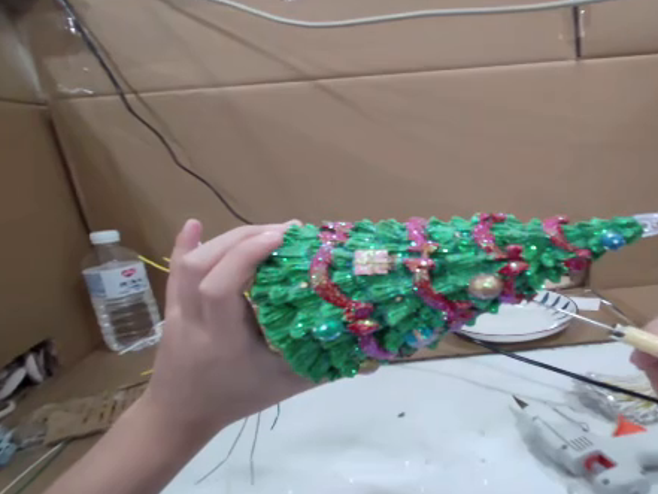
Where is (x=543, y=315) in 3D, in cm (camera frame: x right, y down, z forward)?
(26.7, 11.5, 55.5)

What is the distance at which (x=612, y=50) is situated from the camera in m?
0.544

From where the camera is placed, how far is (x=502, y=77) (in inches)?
23.15

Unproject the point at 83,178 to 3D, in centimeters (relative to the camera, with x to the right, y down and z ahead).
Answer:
(-33.0, -13.0, 72.0)

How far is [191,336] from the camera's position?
22.5cm

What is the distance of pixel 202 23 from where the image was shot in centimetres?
61.5

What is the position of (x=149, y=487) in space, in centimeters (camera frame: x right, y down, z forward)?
(-7.8, 14.4, 24.5)

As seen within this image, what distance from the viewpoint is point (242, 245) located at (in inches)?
8.05

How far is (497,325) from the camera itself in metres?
0.540

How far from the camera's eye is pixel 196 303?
0.213 meters

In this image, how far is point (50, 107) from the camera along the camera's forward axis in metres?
0.689

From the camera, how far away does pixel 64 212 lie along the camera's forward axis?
712 mm
